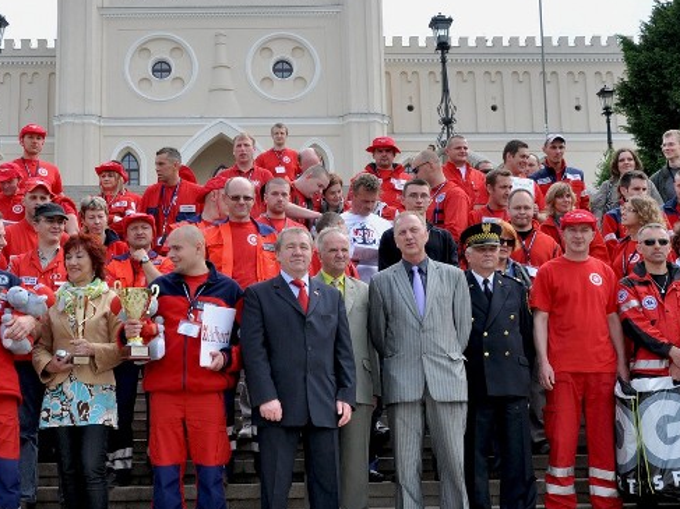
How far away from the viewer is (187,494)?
7352mm

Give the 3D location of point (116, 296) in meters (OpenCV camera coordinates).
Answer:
(-1.35, 0.25, 6.34)

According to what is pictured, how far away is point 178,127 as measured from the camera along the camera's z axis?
4657 cm

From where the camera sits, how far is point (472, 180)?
11.2 metres

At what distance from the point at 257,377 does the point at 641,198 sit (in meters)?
3.44

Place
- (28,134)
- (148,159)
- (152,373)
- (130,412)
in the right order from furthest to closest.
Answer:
(148,159) > (28,134) > (130,412) > (152,373)

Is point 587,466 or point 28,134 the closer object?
point 587,466

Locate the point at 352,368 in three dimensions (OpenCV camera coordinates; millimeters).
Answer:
(74, 695, 6472)

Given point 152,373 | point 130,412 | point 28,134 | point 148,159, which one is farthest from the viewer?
point 148,159

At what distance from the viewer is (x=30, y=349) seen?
6074 millimetres

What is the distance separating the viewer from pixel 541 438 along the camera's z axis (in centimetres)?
820

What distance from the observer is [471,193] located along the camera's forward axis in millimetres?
11123

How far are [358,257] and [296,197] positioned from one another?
2.18m

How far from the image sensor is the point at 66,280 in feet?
22.8

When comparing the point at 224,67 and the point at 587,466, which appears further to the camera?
the point at 224,67

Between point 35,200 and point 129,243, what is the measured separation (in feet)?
4.27

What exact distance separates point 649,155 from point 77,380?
29.4 metres

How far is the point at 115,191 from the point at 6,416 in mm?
4843

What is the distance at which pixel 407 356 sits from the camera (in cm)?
666

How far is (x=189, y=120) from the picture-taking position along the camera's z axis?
46.9 metres

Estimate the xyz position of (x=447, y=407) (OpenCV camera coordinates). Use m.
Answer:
(0.66, 0.94, 6.59)

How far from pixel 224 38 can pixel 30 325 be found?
42.7m

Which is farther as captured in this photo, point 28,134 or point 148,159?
point 148,159
